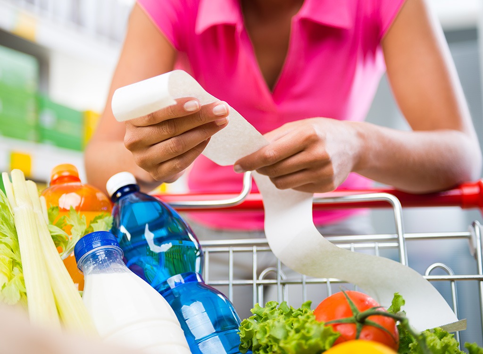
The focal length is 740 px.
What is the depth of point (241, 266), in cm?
101.9
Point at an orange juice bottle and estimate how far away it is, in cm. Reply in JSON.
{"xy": [75, 199], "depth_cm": 83.4}
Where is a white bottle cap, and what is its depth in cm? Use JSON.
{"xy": [119, 181], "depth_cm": 81.0}
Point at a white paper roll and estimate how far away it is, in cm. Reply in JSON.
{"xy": [293, 210], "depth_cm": 82.9}
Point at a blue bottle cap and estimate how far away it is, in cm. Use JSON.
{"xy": [94, 242], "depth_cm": 68.2}
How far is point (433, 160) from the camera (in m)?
0.94
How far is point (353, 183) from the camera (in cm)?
113.7
